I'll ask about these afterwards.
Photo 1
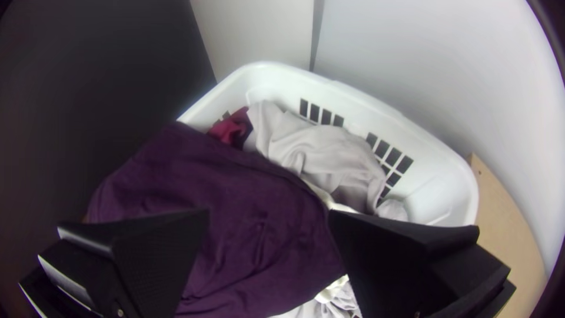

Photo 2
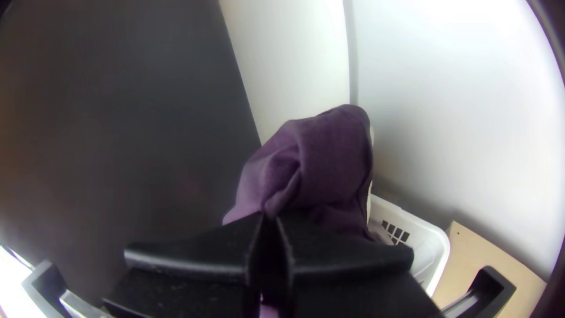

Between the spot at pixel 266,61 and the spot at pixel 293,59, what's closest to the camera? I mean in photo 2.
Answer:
the spot at pixel 293,59
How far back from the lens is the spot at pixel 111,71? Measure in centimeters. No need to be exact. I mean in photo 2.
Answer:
around 52 cm
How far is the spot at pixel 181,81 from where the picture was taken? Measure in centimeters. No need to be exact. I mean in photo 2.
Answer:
around 72 cm
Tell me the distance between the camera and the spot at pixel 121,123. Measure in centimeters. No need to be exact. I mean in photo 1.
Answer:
around 68 cm
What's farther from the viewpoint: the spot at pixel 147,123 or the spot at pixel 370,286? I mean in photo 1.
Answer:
the spot at pixel 147,123
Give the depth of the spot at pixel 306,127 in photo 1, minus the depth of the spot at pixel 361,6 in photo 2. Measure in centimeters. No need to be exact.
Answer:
-5 cm
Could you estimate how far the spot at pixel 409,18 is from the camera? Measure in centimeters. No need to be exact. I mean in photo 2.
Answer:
around 27 cm
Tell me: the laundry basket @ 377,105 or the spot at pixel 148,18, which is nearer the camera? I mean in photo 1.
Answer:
the laundry basket @ 377,105
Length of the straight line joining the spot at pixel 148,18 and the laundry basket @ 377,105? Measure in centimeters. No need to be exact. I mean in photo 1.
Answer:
around 79 cm
